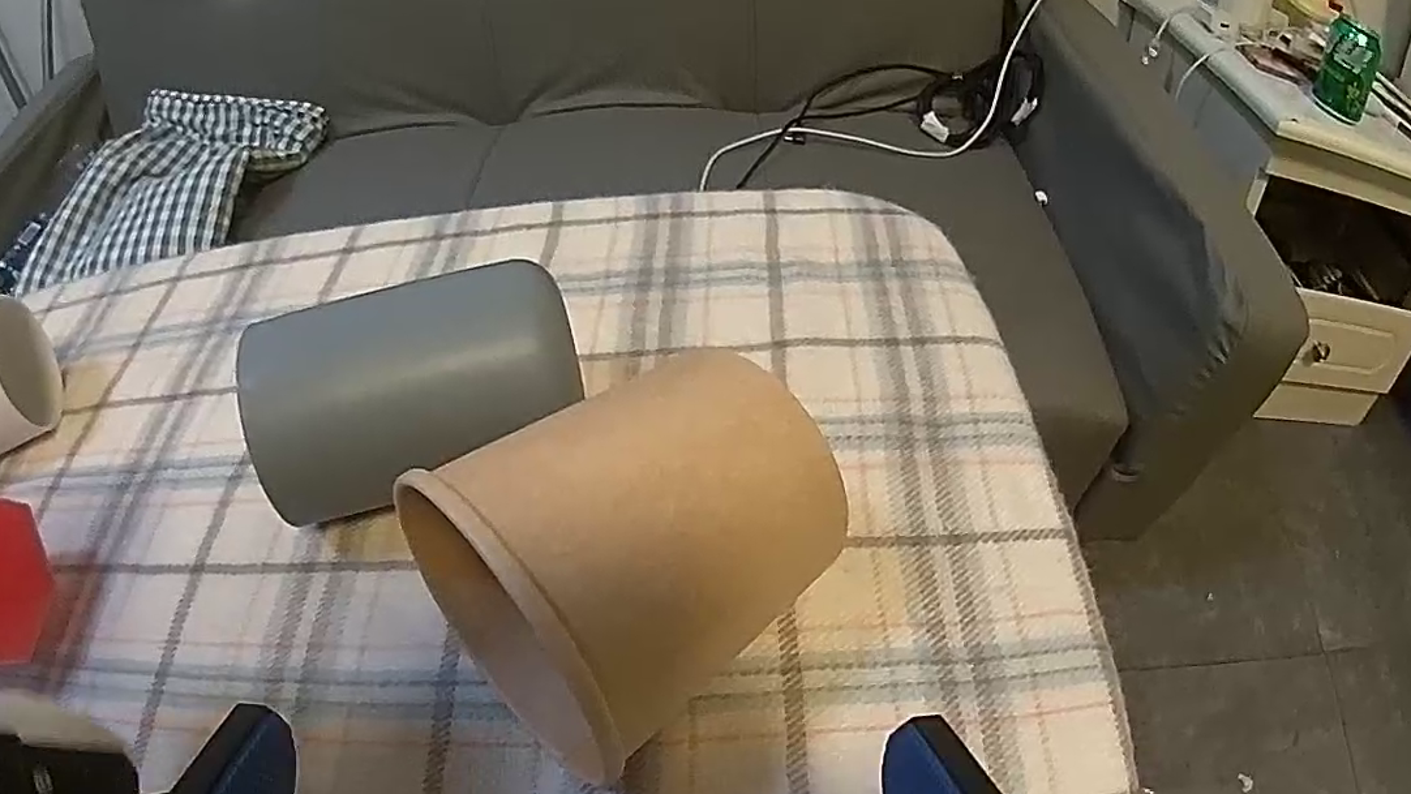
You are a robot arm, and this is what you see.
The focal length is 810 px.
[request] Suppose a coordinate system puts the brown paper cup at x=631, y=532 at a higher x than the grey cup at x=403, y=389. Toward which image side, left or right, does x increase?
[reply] right
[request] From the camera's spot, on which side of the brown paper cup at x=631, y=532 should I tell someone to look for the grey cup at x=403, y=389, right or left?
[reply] left
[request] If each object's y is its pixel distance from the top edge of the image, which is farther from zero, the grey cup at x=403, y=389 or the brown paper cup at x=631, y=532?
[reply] the brown paper cup
